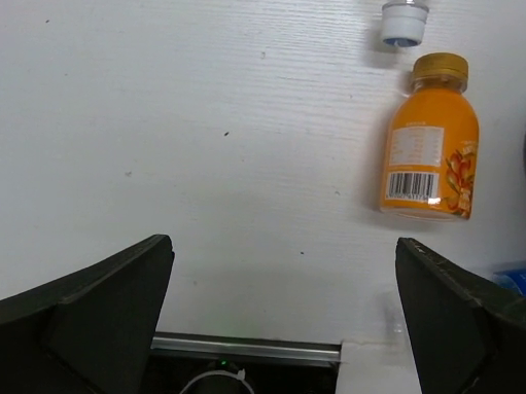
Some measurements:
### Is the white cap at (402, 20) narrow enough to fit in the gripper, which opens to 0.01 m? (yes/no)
no

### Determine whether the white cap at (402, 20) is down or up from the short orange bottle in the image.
up

